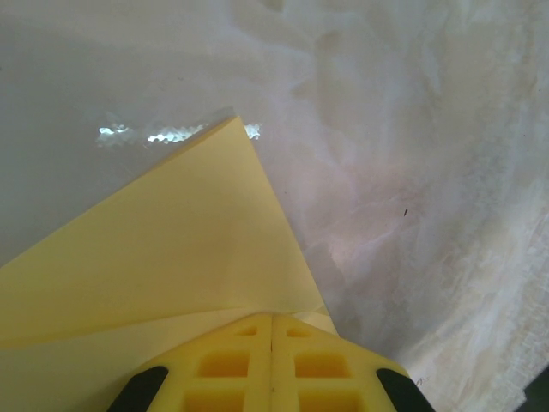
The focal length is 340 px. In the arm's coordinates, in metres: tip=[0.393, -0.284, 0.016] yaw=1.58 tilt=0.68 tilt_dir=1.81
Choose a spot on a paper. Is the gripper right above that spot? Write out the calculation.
Paper: at (172, 249)
Where the gripper would land: (271, 332)
Offset right in the picture ≈ -0.026 m
Offset up in the picture ≈ 0.032 m
Picture right, in the arm's axes = (cos(yaw), sin(yaw)) = (cos(1.58), sin(1.58)) = (-0.009, 1.000)
Picture up, in the arm's axes = (-sin(yaw), cos(yaw)) = (-1.000, -0.009)
Move = offset right * picture right + offset up * picture up = -0.026 * (-0.009, 1.000) + 0.032 * (-1.000, -0.009) = (-0.032, -0.026) m
Goal = tip + move = (0.393, -0.284) + (-0.032, -0.026) = (0.361, -0.310) m
Distance to move = sqrt((-0.032)^2 + (-0.026)^2) = 0.041 m
Lined up (within 0.02 m)? 0.041 >= 0.02, so no
